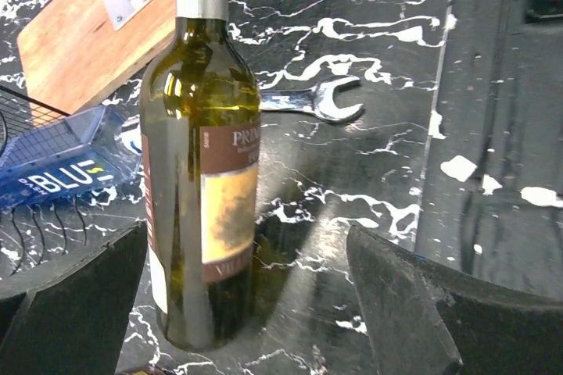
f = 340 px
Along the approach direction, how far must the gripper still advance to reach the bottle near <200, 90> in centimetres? 6.2 centimeters.
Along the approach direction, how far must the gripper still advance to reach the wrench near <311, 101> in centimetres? 17.4 centimeters.
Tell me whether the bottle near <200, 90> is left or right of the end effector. Left.
